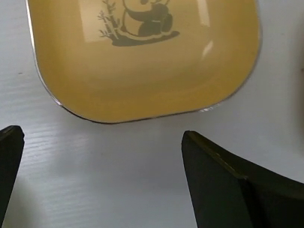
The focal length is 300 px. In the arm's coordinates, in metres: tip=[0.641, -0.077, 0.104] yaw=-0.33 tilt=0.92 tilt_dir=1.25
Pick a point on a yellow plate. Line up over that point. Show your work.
Yellow plate: pixel (143, 17)
Going straight down, the gripper lands at: (105, 127)
Offset right in the picture ≈ 0.028 m
Offset up in the picture ≈ 0.082 m
Picture right, in the arm's axes = (cos(yaw), sin(yaw)) = (cos(-0.33), sin(-0.33)) = (0.946, -0.324)
Picture up, in the arm's axes = (-sin(yaw), cos(yaw)) = (0.324, 0.946)
Move = offset right * picture right + offset up * picture up = 0.028 * (0.946, -0.324) + 0.082 * (0.324, 0.946) = (0.053, 0.069) m
Target = tip + move = (0.641, -0.077) + (0.053, 0.069) = (0.694, -0.008) m
Distance to move = sqrt(0.053^2 + 0.069^2) = 0.087 m
Lined up already (within 0.02 m)? 0.087 >= 0.02, so no
